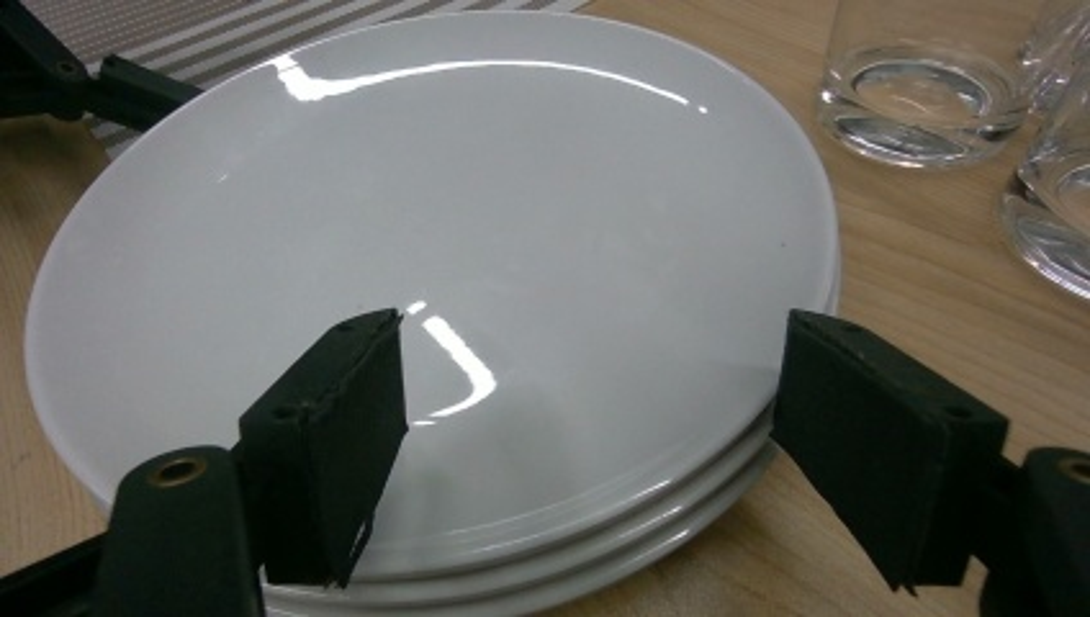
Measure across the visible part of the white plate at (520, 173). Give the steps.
Physical size ≈ 17.7 cm
Edge pixels: (40, 410), (824, 179)
Apparent size = sqrt((824 - 40)^2 + (410 - 179)^2) = 817 px
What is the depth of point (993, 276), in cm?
15.5
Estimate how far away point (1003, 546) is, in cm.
6.2
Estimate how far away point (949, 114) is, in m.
0.170
